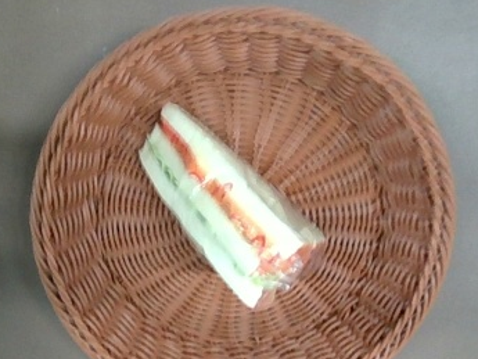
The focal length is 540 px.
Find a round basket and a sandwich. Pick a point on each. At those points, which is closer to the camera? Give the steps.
Round basket: at (369, 330), depth: about 40.8 cm
Sandwich: at (230, 208), depth: about 31.8 cm
Depths: 31.8 < 40.8
Closer: sandwich
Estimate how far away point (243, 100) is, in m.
0.39
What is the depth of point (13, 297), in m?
0.45
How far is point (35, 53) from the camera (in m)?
0.40
